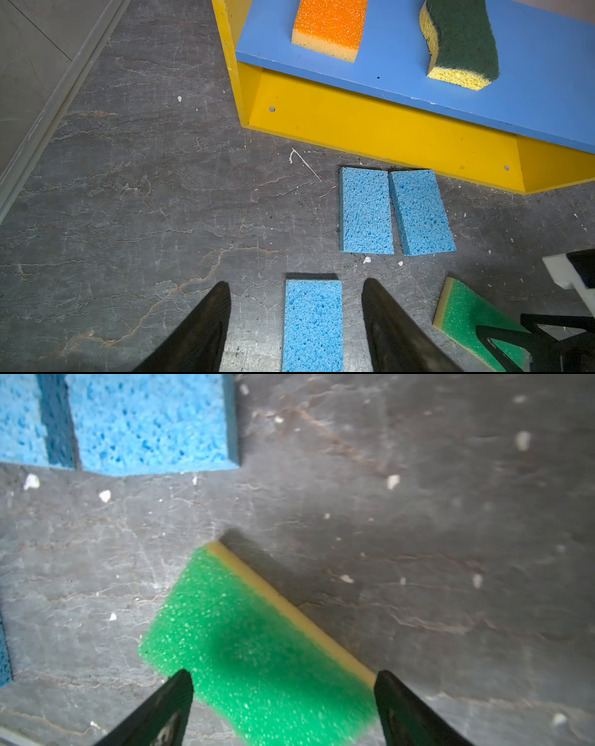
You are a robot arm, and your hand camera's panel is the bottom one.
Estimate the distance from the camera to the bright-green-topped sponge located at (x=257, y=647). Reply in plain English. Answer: Somewhere near 10.2 centimeters.
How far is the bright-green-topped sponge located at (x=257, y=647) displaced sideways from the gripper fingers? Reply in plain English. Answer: 1.2 centimeters to the left to line up with the bright-green-topped sponge located at (x=257, y=647).
